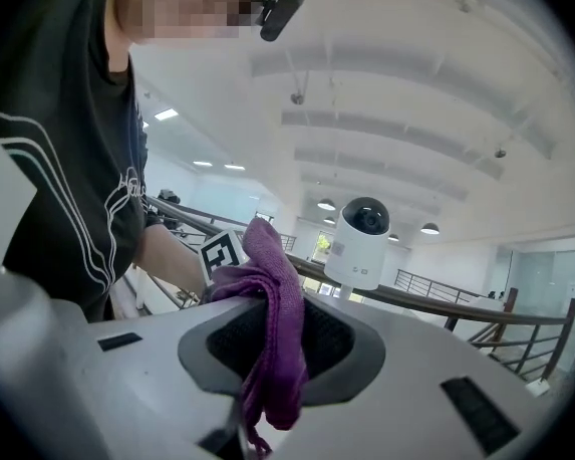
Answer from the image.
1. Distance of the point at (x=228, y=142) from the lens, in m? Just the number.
2.53
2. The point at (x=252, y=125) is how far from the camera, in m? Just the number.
2.82
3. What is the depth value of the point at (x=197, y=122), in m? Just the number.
1.80
